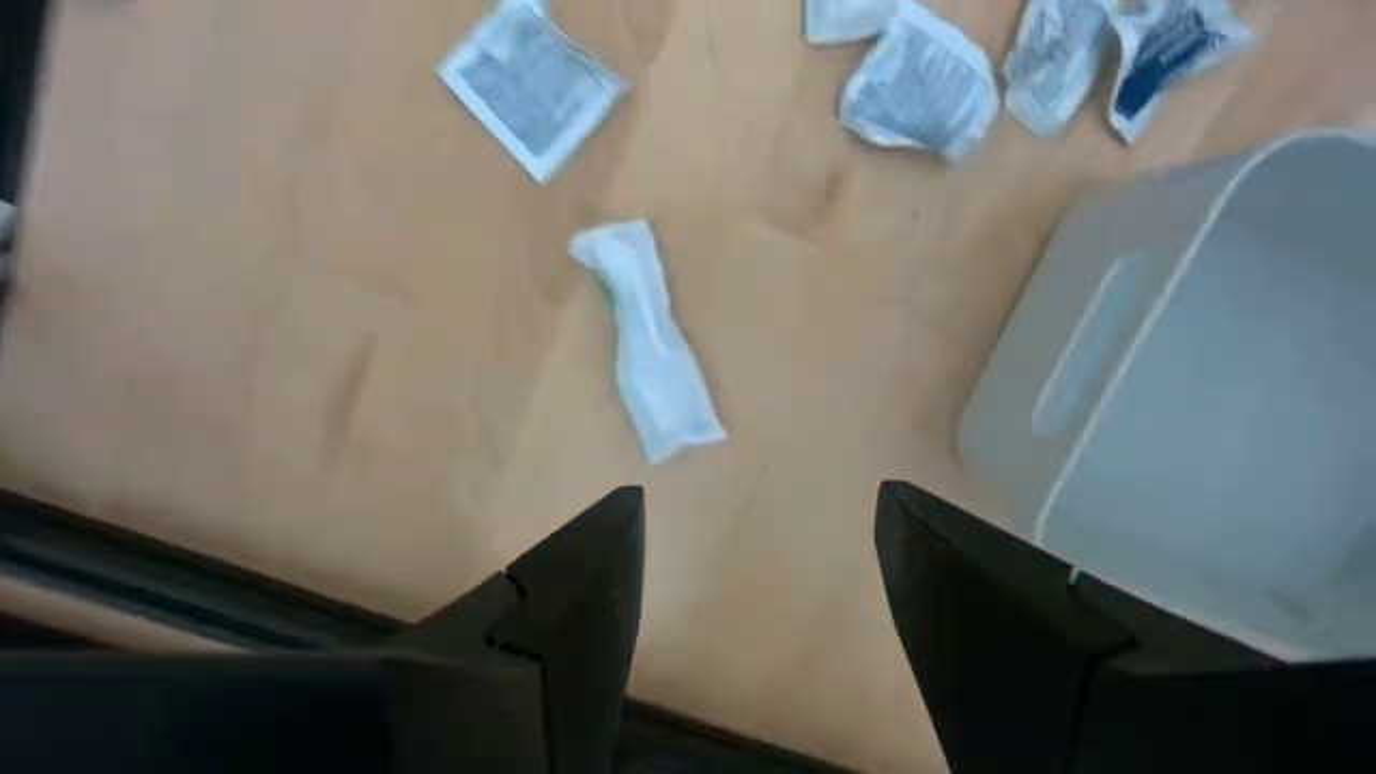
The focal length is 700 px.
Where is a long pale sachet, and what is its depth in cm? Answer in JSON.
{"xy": [648, 368], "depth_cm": 25.5}
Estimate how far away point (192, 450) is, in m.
0.262
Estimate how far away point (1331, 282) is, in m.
0.258
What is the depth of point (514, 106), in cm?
23.2
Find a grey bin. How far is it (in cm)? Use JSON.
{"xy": [1205, 388], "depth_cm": 26.7}
